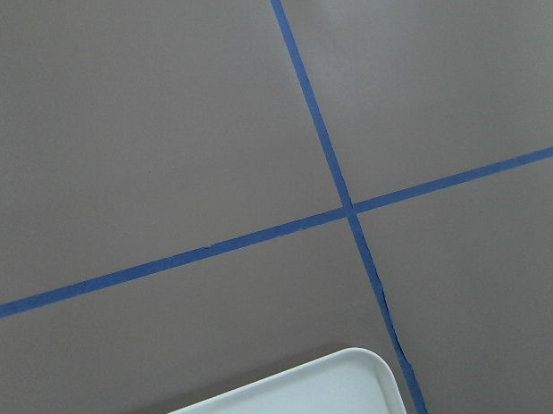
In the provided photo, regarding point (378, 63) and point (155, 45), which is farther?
point (378, 63)

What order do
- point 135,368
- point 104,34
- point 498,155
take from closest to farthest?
1. point 135,368
2. point 104,34
3. point 498,155

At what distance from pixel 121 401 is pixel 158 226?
0.140m

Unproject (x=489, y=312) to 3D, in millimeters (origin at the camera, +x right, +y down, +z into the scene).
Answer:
(196, 98, 380)

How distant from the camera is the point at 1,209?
1.117 feet

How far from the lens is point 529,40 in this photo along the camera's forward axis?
467 mm

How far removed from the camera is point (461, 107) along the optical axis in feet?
1.415

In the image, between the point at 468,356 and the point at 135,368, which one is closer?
the point at 135,368

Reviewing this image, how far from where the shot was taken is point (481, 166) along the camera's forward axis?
1.370 feet

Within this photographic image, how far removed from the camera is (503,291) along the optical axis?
388 mm

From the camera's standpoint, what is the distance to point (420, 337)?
365 millimetres

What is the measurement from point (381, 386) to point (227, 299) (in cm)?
15.0

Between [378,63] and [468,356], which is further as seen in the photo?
[378,63]

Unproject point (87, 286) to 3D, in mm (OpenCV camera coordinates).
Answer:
(-153, 65, 336)

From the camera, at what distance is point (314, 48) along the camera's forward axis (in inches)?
16.64

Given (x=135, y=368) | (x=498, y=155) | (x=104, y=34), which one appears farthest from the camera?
(x=498, y=155)

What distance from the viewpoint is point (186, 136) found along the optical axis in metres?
0.380

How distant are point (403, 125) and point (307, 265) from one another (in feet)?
0.570

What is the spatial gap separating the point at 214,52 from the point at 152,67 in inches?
2.41

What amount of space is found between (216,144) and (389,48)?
0.211m

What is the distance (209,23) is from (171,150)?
0.139 metres

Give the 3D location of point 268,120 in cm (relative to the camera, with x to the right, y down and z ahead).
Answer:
(-0.8, -8.3, 39.6)

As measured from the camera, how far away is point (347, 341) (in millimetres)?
355
